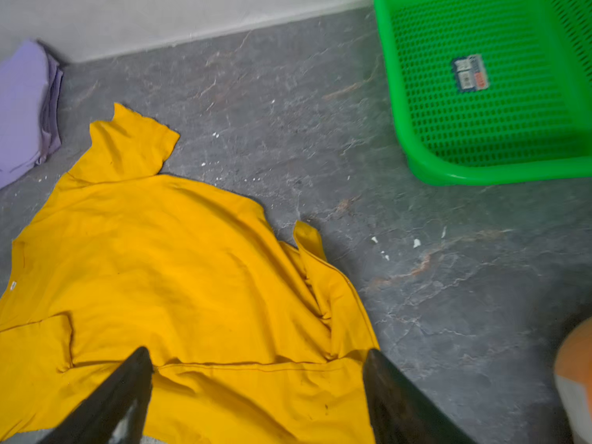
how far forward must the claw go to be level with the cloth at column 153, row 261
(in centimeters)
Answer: Approx. 26.0 cm.
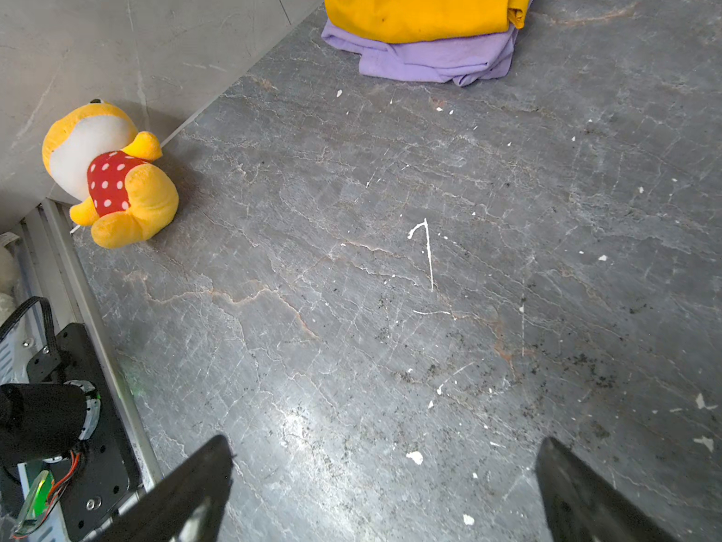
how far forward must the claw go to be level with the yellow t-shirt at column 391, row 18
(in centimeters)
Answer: Approx. 33.3 cm.
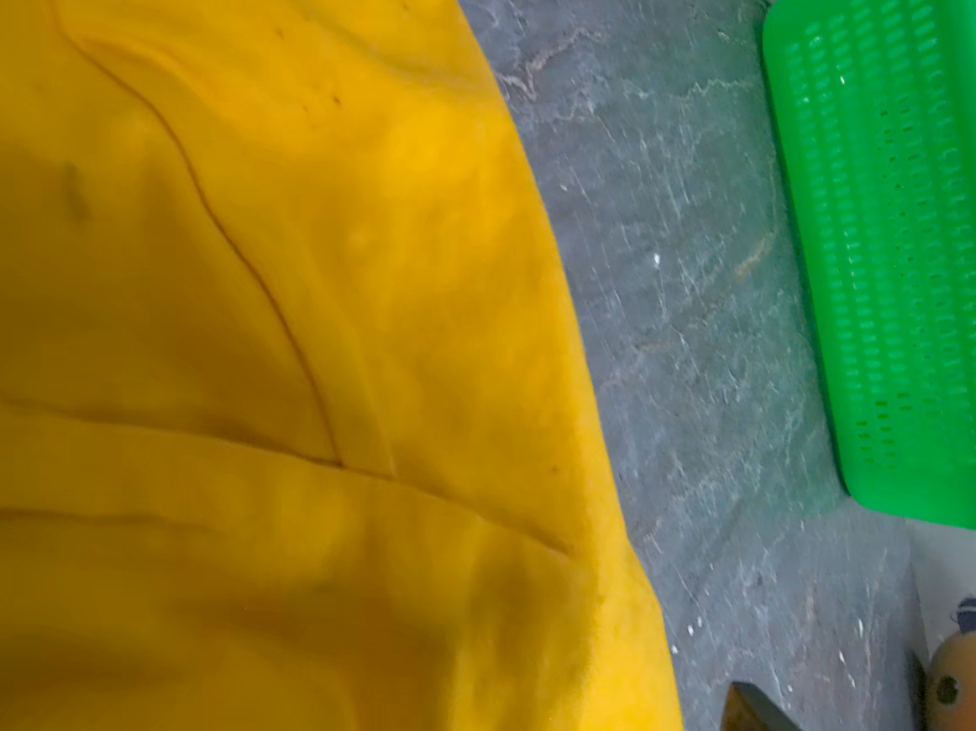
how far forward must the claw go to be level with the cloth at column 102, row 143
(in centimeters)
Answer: Approx. 3.4 cm.
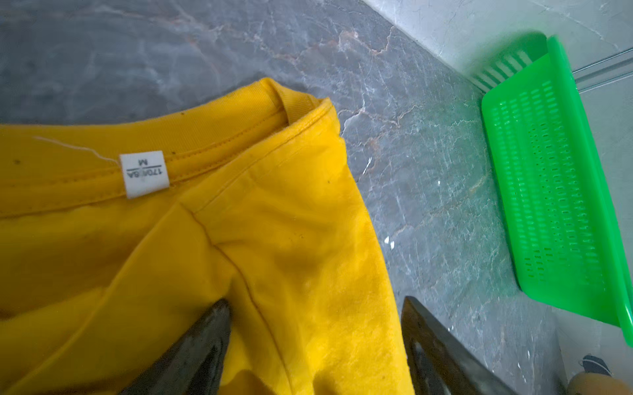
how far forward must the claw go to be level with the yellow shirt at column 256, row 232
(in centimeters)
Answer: Approx. 2.3 cm.
